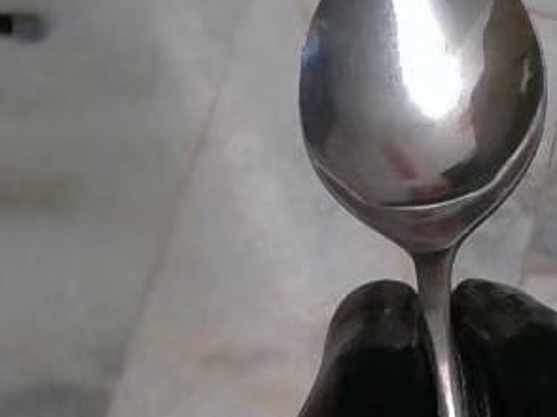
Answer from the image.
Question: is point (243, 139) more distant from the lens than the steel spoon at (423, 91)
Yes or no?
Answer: yes

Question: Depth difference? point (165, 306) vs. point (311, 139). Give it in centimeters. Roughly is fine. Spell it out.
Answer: fifty-nine centimetres

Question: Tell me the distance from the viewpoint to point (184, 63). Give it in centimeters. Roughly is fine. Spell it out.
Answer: seventy-seven centimetres

